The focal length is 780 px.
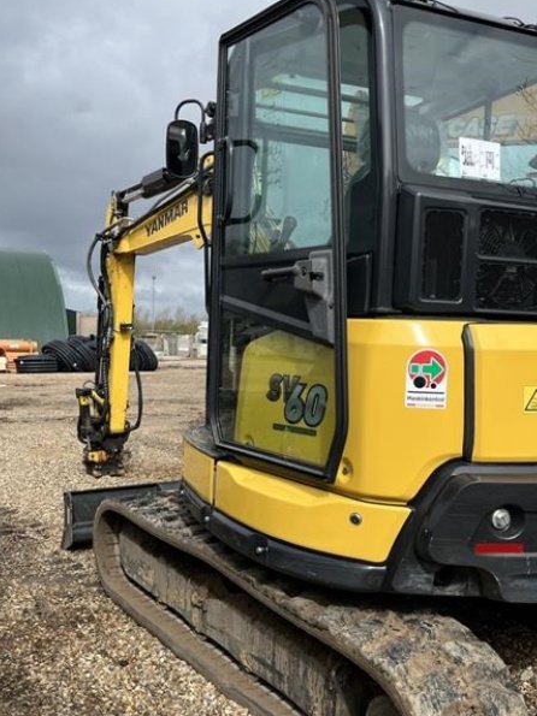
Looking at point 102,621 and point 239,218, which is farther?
point 102,621

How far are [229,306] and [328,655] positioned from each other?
63.3 inches

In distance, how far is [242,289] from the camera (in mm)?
3598

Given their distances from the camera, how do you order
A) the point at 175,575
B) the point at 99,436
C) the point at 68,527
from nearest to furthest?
the point at 175,575 < the point at 68,527 < the point at 99,436

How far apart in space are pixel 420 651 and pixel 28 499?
18.1 feet

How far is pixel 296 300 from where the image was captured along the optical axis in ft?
10.5

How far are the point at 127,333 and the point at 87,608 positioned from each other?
3141 millimetres

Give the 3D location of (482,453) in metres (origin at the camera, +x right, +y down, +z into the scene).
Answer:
(0.77, 0.34, 2.81)

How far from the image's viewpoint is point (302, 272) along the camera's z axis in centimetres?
302

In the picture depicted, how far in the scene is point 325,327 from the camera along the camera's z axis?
2.95 meters

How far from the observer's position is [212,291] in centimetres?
383

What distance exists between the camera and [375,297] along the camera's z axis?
2.92m

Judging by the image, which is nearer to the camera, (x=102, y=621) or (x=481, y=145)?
(x=481, y=145)

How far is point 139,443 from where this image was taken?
34.4ft

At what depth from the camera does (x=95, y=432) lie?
7733mm

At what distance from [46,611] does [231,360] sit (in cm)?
210

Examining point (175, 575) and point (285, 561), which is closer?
point (285, 561)

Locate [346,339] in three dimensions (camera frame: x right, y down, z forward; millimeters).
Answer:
(288, -66, 2905)

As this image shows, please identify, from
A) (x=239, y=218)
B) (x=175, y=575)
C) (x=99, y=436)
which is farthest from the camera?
(x=99, y=436)

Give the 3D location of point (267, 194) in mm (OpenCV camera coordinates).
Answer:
(-2, -717, 3471)

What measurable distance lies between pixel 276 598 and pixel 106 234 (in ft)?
15.5

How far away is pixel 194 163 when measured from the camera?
4.03m

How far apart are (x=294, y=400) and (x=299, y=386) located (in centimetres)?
7
